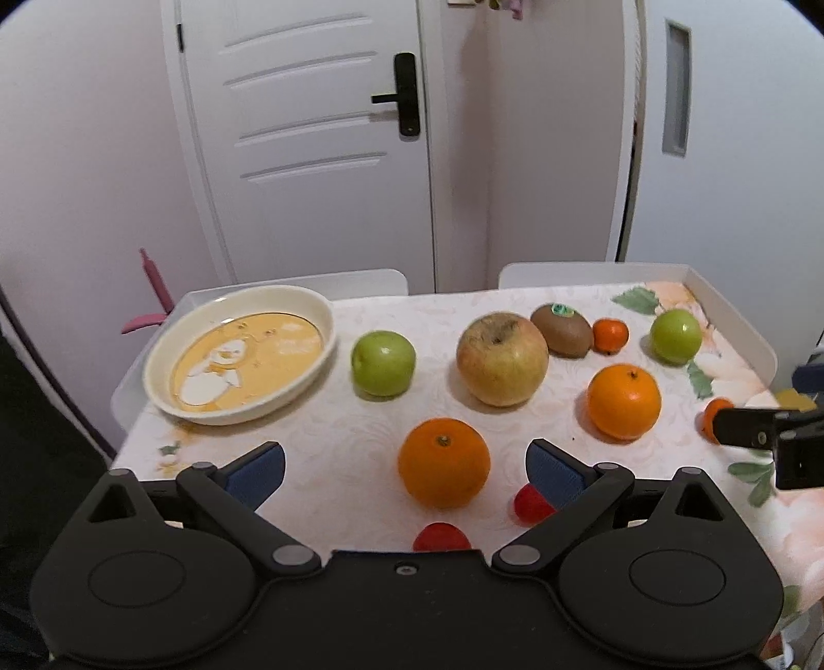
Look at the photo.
Q1. If an ultrasonic sensor beside the lens pinged both, which echo would return first: the kiwi or the pink handle?
A1. the kiwi

Q2. If the pink handle were picked up and set down right beside the green apple seen at 382,362, would it have moved mostly toward the camera or away from the camera?
A2. toward the camera

Q3. Which direction, right or left from the camera's perspective, does the pink handle travel if someone pushes it directly toward the large yellowish apple seen at 502,357?
A3. right

Q4. If the kiwi were nudged slightly to the right in the image, would the gap between it and the pink handle in the photo shrink?
A4. no

